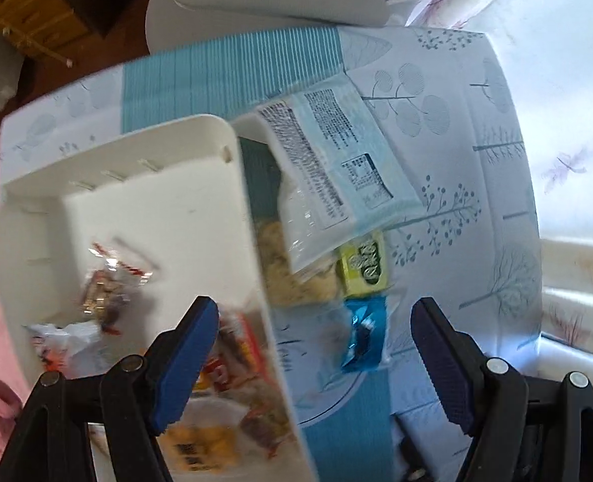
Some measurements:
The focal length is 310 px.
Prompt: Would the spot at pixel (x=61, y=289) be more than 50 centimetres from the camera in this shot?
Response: No

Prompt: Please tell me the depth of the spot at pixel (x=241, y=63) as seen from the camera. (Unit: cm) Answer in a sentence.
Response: The z-distance from the camera to the spot at pixel (x=241, y=63) is 26.7 centimetres.

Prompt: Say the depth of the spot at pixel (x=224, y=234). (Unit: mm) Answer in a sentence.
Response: From where the picture was taken, the spot at pixel (x=224, y=234) is about 274 millimetres away.

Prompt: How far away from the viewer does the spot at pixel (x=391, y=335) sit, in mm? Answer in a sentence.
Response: The spot at pixel (x=391, y=335) has a depth from the camera of 292 millimetres.

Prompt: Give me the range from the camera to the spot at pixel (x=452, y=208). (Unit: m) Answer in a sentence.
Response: Seen from the camera, the spot at pixel (x=452, y=208) lies at a depth of 0.292 metres.

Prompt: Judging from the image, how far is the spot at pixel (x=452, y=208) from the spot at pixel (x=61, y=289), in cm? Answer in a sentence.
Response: The estimated distance from the spot at pixel (x=61, y=289) to the spot at pixel (x=452, y=208) is 42.6 centimetres.

